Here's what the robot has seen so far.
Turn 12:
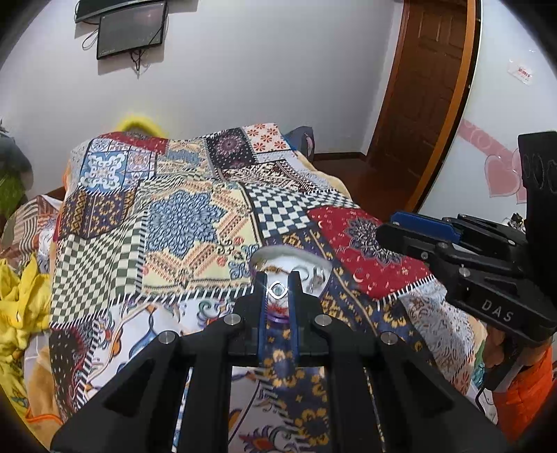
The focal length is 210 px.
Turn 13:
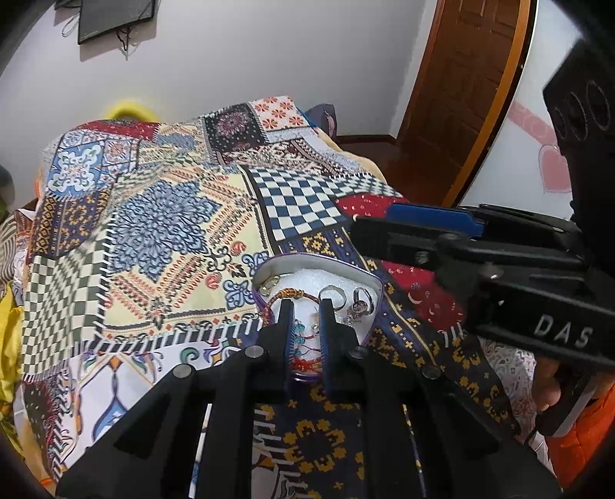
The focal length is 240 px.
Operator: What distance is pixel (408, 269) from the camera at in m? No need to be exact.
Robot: 0.2 m.
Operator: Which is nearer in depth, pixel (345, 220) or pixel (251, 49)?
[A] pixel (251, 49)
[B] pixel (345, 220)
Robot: B
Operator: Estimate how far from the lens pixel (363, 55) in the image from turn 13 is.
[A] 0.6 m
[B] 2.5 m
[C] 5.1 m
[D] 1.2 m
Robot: D
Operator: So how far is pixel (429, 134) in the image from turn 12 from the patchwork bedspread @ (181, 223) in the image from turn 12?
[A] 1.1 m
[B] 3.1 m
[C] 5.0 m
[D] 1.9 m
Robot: D
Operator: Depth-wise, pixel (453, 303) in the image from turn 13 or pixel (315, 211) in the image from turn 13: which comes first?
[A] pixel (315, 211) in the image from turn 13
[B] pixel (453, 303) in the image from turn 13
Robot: B
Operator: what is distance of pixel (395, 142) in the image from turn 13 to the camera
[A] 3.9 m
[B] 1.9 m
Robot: B
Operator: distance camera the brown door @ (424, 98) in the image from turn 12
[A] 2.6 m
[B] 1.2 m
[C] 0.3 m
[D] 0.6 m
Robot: B
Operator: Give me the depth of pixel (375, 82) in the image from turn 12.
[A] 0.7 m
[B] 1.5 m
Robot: B
